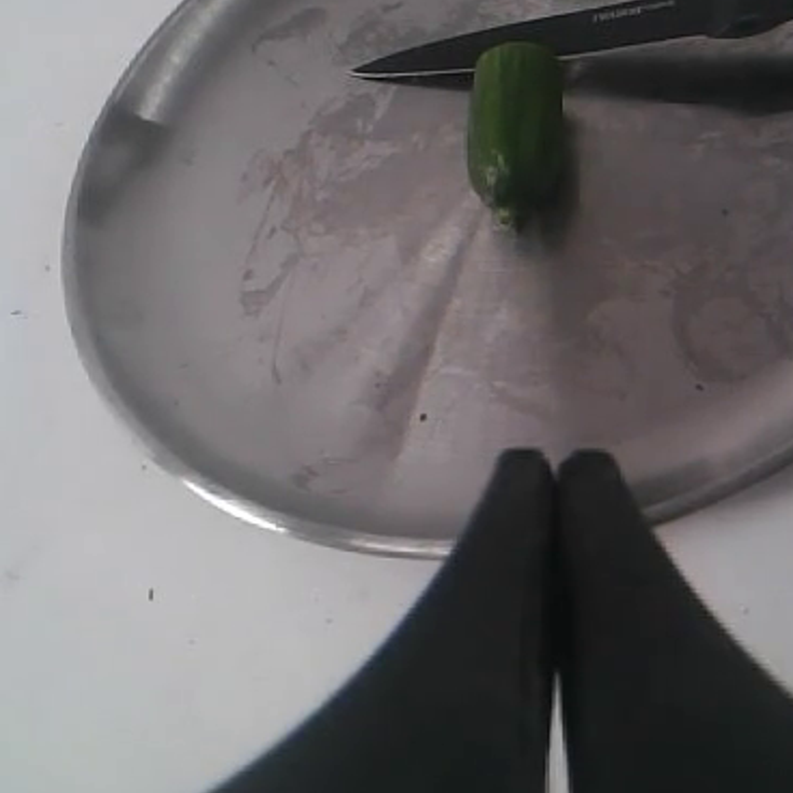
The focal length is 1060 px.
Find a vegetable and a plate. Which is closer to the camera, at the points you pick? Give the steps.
Vegetable: at (518, 128), depth: about 26.6 cm
Plate: at (182, 143), depth: about 31.5 cm
Depths: 26.6 < 31.5
Closer: vegetable
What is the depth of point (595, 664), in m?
0.076
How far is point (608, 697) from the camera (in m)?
0.072
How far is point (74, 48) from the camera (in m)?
0.361
